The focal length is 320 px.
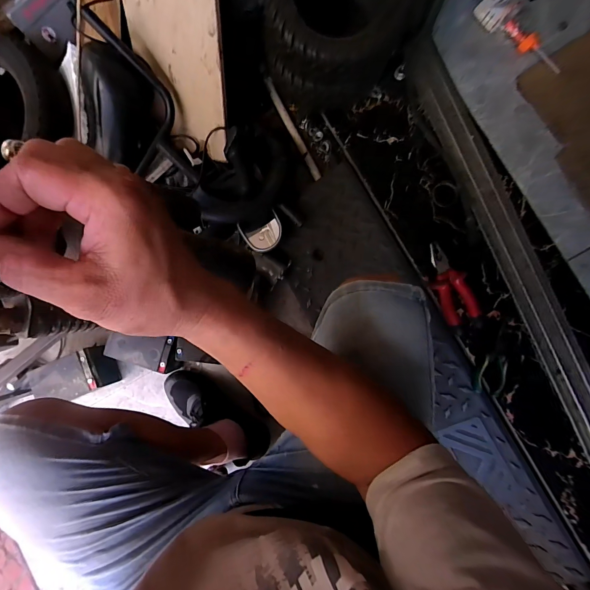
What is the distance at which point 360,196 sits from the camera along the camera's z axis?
0.72 meters

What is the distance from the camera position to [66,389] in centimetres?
69.5

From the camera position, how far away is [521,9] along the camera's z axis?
0.71 m

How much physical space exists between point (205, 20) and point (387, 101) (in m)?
0.40

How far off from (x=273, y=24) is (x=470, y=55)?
0.45 metres

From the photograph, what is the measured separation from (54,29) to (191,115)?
39.7 cm

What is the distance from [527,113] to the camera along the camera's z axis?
2.364 feet

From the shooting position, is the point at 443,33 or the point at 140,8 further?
the point at 443,33

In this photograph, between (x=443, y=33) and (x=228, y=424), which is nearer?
(x=228, y=424)

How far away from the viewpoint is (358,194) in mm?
718

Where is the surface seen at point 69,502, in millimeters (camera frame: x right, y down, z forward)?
(-267, 245, 361)

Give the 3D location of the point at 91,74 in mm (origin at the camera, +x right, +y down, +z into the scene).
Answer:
(-402, -434, 628)

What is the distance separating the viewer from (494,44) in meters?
0.72

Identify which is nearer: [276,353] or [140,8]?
[276,353]

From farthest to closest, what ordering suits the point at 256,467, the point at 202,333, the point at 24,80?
1. the point at 24,80
2. the point at 256,467
3. the point at 202,333

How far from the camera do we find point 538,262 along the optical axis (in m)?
0.70

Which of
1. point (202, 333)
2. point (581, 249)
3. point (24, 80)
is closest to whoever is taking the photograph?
point (202, 333)

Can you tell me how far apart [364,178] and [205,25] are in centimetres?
42.0

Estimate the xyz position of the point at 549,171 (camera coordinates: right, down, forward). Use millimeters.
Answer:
(537, -260, 711)

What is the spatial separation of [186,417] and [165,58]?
781 mm

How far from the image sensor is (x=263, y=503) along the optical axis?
0.41 m

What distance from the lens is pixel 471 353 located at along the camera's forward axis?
684 millimetres

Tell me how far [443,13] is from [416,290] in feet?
2.48
